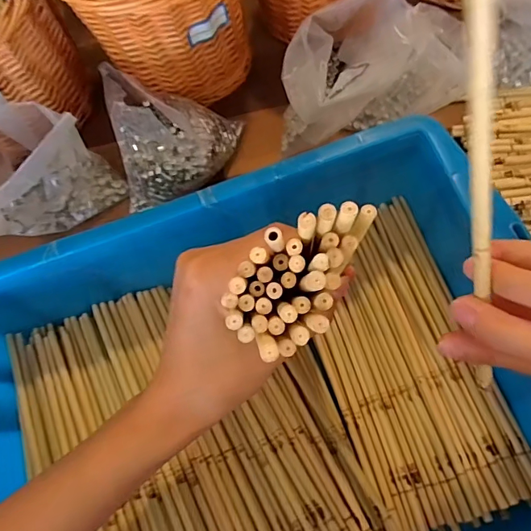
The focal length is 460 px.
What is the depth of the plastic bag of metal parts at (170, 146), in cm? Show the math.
Opposite edges: (131, 77), (131, 212)
Actual size ≈ 13.6 cm
Size in pixels = 212 - 77 = 135 px
Depth = focal length × actual size / size in pixels = 460 × 13.6 / 135 = 46.3 cm
